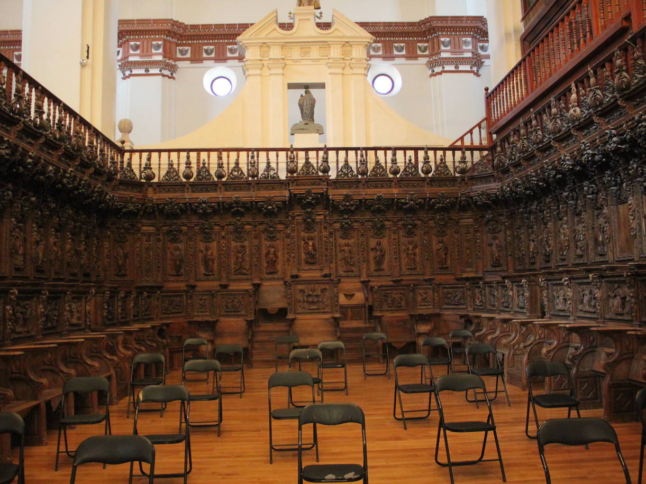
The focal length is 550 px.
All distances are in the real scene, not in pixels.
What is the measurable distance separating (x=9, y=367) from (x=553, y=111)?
9701 millimetres

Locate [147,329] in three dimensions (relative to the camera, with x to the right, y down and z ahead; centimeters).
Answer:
(-327, 163, 1012)

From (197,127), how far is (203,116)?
0.55 meters

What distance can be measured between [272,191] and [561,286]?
7.04 meters

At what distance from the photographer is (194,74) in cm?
2261

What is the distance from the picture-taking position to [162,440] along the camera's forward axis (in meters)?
4.71

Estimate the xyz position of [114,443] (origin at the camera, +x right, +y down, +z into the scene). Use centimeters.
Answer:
(-142, 137, 367)

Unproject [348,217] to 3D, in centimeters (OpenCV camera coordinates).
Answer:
(64, -60, 1357)

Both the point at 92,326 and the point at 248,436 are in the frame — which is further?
the point at 92,326

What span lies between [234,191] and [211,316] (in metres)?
3.14

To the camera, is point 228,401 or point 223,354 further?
point 223,354

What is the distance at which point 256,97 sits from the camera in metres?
16.0

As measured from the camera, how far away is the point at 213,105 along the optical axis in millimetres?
22589

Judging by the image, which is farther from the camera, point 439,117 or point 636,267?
point 439,117

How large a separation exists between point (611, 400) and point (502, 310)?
412 centimetres

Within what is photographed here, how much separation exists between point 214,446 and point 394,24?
827 inches

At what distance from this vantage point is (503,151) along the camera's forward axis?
13310 millimetres

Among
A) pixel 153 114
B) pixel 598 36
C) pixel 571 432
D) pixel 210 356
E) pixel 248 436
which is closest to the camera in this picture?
pixel 571 432

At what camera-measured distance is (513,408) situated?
23.8 feet

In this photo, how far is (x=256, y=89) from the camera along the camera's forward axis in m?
16.0

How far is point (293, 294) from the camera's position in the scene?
11.9m

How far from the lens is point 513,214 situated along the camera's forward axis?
12874mm

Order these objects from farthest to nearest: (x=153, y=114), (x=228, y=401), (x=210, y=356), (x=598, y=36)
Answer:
(x=153, y=114) > (x=210, y=356) > (x=598, y=36) > (x=228, y=401)
